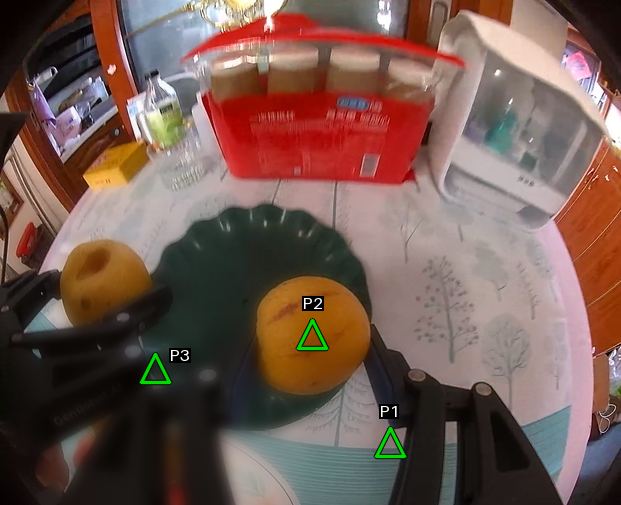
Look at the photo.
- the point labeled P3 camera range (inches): 7.0
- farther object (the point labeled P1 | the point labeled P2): point labeled P1
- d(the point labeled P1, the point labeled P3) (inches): 9.2
